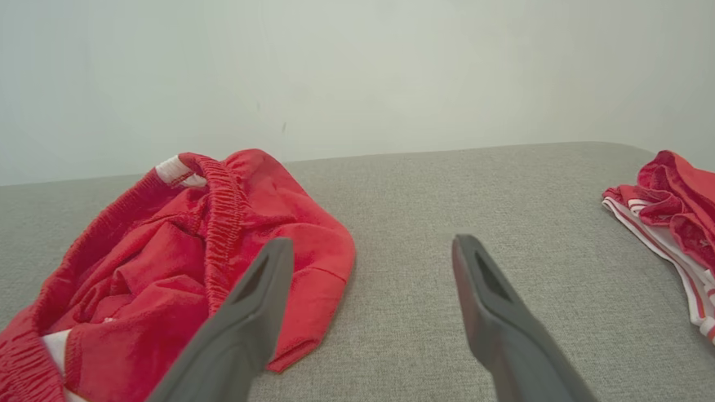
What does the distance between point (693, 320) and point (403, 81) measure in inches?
19.73

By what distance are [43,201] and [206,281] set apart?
0.321 metres

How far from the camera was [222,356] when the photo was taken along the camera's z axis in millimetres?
72

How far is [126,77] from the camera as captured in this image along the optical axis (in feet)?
2.095

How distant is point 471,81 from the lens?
2.029ft

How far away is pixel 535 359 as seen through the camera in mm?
67

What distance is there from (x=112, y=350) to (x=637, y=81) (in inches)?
28.79

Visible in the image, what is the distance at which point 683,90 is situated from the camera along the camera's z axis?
602mm

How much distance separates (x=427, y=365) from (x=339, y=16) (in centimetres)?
52.4

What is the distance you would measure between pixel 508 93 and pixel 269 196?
47.7 centimetres

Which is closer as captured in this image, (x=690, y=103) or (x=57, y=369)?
(x=57, y=369)

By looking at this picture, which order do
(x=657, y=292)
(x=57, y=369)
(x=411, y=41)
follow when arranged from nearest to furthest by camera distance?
(x=57, y=369)
(x=657, y=292)
(x=411, y=41)

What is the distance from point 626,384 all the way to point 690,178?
172 mm

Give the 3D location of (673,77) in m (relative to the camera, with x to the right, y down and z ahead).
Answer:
(0.488, -0.194, 0.594)

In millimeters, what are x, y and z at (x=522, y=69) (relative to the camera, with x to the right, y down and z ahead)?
(250, -200, 607)

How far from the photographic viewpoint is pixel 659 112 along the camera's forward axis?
2.030 feet

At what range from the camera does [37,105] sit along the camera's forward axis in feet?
2.159

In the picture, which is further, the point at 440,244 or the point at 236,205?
the point at 440,244

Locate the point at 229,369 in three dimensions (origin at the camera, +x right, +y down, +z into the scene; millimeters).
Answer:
(-23, 30, 70)

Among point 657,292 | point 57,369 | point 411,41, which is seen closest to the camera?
point 57,369

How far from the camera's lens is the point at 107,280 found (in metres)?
0.217

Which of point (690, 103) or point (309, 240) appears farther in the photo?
point (690, 103)

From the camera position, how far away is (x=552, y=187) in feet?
1.199
